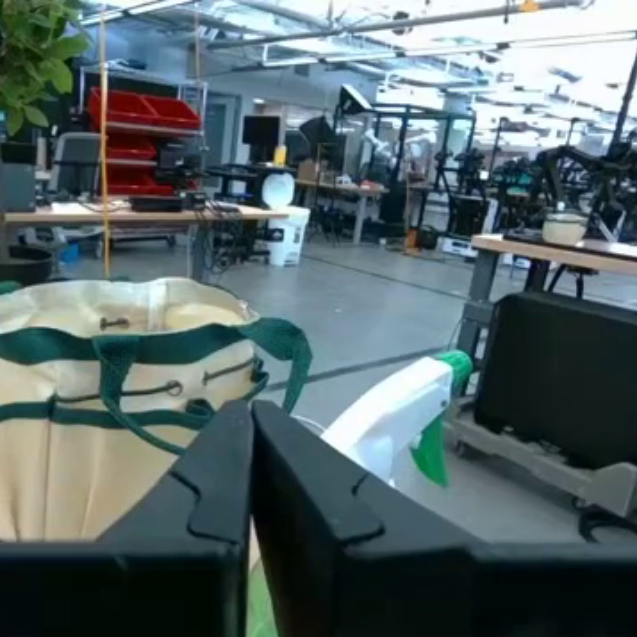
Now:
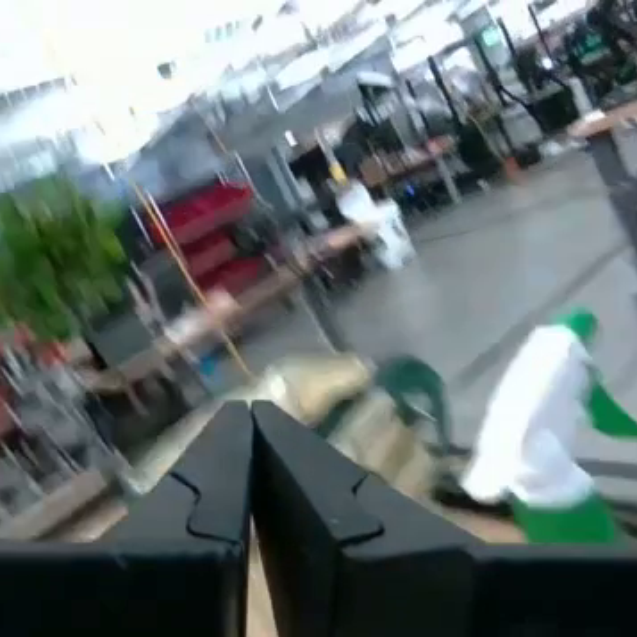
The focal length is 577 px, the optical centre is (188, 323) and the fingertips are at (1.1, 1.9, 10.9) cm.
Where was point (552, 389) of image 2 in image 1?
[395, 413]
